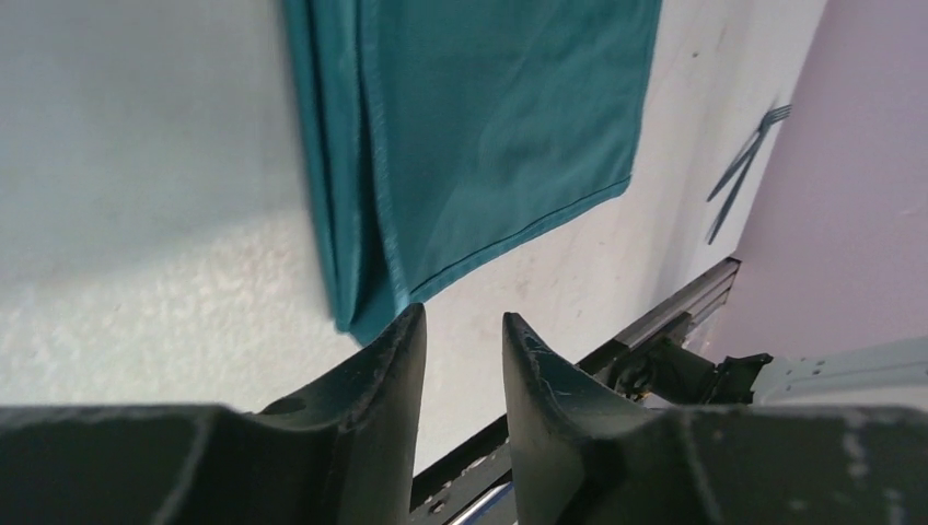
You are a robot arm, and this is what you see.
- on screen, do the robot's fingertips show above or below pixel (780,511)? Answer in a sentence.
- The robot's fingertips appear above pixel (780,511) in the picture.
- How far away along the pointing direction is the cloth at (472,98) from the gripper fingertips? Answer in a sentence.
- The approach depth from the fingertips to the cloth at (472,98) is about 9.8 centimetres.
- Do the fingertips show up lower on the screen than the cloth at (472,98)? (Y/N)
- Y.
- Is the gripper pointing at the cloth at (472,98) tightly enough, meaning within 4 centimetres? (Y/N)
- Y.
